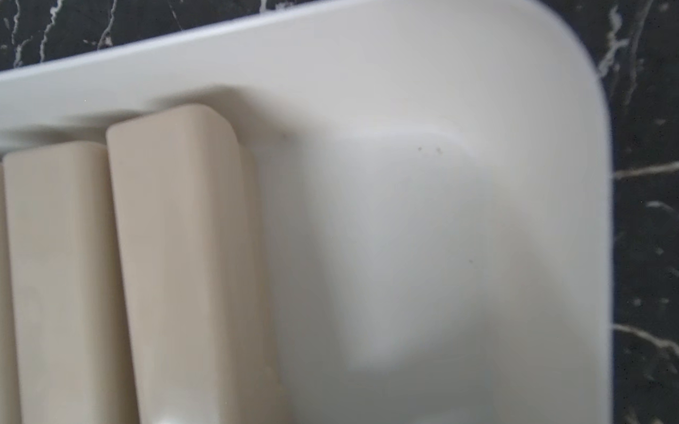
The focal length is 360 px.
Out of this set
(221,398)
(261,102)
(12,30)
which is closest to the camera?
(221,398)

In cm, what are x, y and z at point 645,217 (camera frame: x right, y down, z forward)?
(7.5, 0.2, 9.1)

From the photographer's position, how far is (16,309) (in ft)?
0.28

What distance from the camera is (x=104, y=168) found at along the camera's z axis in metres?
0.09

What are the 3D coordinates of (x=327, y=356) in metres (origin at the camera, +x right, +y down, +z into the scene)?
(-0.004, 0.040, 0.102)

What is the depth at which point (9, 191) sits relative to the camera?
0.284ft

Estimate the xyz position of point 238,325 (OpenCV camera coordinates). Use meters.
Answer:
(-0.024, 0.025, 0.082)

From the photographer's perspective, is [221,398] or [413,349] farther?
[413,349]

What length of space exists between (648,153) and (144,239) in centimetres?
12.2

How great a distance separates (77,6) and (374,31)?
0.420ft

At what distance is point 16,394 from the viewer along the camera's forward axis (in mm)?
84

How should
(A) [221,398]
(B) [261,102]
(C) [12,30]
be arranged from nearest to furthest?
(A) [221,398]
(B) [261,102]
(C) [12,30]

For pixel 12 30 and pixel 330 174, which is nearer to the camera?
pixel 330 174

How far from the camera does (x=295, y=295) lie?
10.6 centimetres

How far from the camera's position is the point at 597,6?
100mm

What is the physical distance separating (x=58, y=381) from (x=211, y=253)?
0.05m

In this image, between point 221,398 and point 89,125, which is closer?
point 221,398

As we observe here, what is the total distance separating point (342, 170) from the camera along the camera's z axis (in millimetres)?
108

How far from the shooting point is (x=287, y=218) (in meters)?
0.11

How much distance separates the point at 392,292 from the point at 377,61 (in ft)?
0.18

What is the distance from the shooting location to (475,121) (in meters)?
0.10

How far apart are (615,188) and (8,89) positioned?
0.15 metres

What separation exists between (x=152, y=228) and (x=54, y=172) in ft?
0.09
